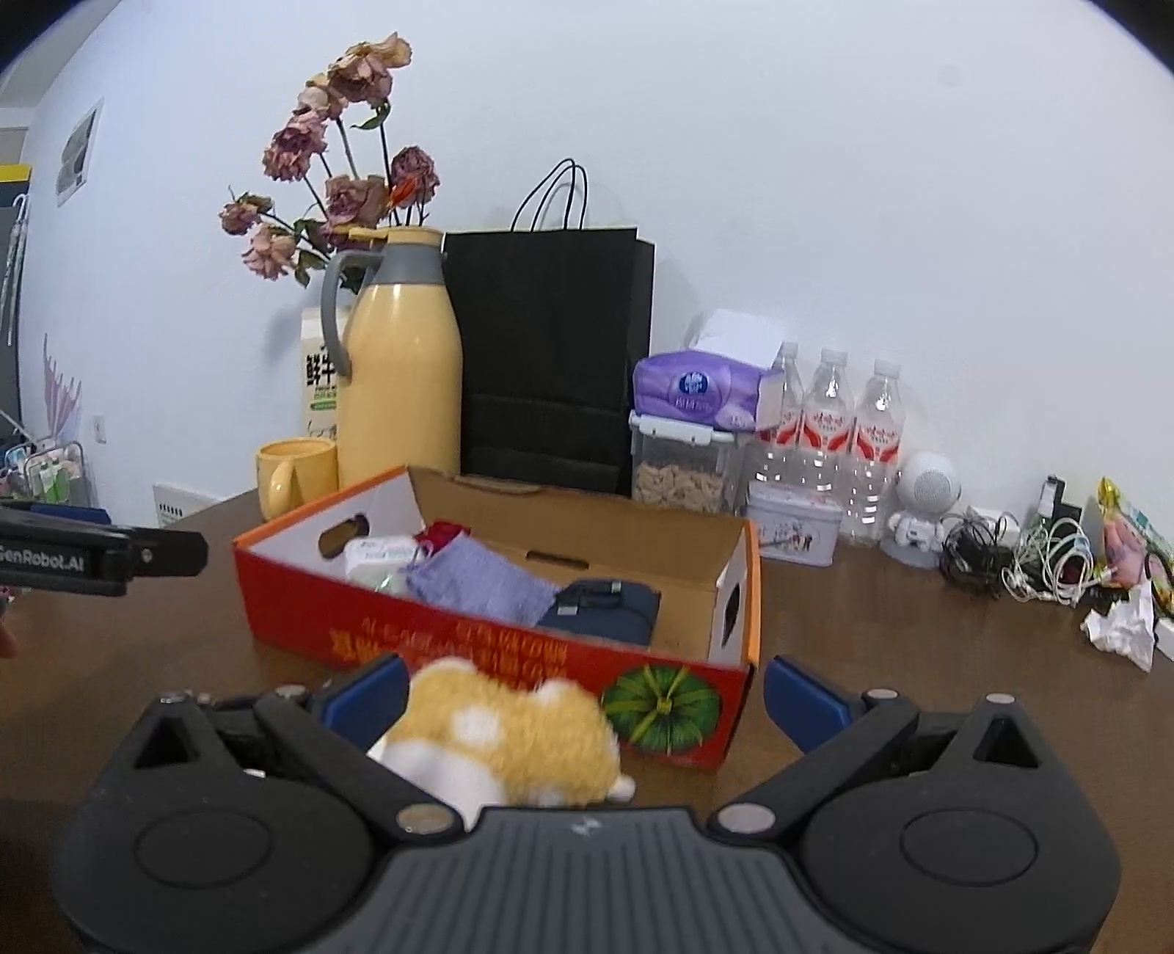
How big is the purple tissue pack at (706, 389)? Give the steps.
True size ~ 15.6 cm
Endpoints: (633, 375), (781, 404)
Apparent size = sqrt((781 - 633)**2 + (404 - 375)**2) = 151 px
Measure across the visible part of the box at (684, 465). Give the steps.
True size ~ 11.3 cm
Endpoints: (632, 456), (738, 476)
Apparent size = sqrt((738 - 632)**2 + (476 - 456)**2) = 108 px
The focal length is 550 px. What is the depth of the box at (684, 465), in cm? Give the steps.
Depth = focal length * true size / apparent size = 550 * 11.3 / 108 = 57.5 cm
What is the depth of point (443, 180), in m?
0.649
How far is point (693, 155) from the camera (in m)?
0.551
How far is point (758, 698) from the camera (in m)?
0.324
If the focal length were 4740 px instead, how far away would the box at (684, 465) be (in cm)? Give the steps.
Depth = focal length * true size / apparent size = 4740 * 11.3 / 108 = 495.9 cm
